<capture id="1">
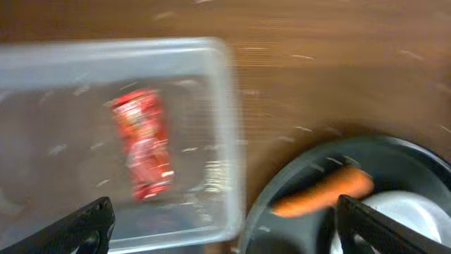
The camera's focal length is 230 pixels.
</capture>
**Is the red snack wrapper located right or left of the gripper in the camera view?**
Left.

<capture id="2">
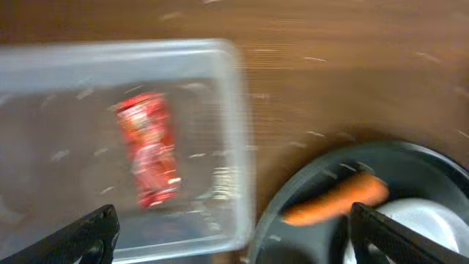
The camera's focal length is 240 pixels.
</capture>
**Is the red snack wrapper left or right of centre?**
Left.

